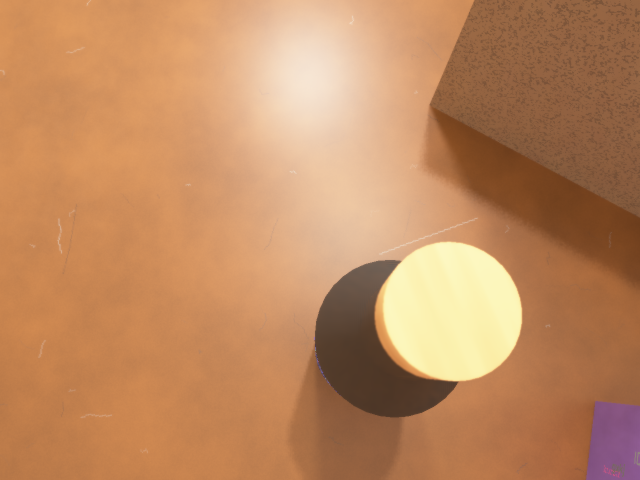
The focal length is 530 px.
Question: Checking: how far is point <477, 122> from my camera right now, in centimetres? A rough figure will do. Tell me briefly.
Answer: Roughly 37 centimeters from the viewpoint.

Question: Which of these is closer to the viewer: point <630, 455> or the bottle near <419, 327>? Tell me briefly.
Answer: The bottle near <419, 327>, by the look of it.

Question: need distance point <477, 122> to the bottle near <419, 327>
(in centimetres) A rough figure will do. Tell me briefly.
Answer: ~29 centimeters

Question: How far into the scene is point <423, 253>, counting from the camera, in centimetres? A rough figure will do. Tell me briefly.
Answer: Point <423, 253> sits about 12 centimeters away.

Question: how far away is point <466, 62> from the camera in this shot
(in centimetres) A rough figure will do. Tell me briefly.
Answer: I'd estimate 32 centimeters.

